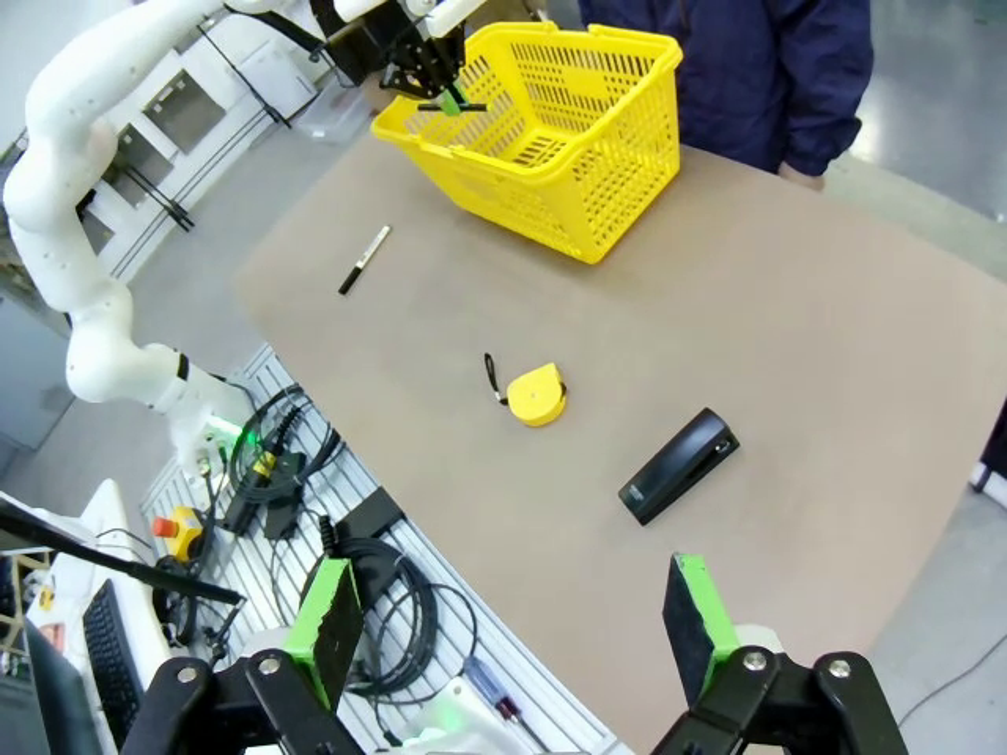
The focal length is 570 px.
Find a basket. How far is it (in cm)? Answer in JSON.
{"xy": [568, 156], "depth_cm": 50.1}
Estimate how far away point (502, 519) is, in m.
0.568
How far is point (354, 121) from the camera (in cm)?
306.8
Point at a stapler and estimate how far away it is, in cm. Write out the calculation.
Location: (704, 441)
Opposite edges: (630, 509), (726, 423)
Size in the image = √((726 - 630)² + (509 - 423)²) = 129 px
Actual size ≈ 11.2 cm
Depth = focal length × actual size / size in the image = 570 × 11.2 / 129 = 49.5 cm
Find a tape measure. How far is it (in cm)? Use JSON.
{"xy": [537, 394], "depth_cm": 59.4}
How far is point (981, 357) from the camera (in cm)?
41.9
